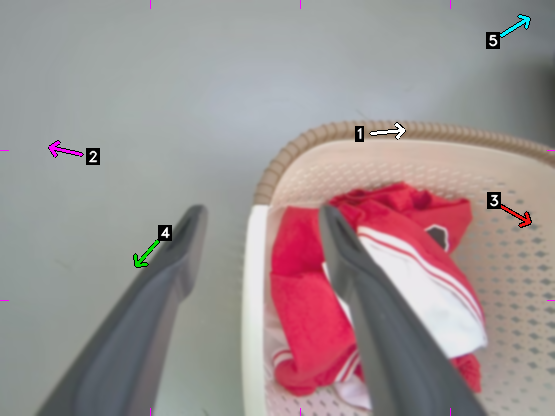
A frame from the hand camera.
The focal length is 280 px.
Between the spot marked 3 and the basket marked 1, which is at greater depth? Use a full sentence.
Of the pair the spot marked 3 and the basket marked 1, the one farther out is the spot marked 3.
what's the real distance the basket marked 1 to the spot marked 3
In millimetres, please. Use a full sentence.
The distance separating the basket marked 1 and the spot marked 3 is roughly 154 millimeters.
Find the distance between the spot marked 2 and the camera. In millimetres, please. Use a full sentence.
The distance between the lens and the spot marked 2 is 251 millimeters.
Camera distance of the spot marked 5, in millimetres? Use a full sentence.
Seen from the camera, the spot marked 5 lies at a depth of 381 millimeters.
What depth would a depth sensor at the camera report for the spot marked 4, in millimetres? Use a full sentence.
From where the picture was taken, the spot marked 4 is about 258 millimeters away.
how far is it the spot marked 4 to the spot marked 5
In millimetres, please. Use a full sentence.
Going straight from the spot marked 4 to the spot marked 5 covers 577 millimeters.
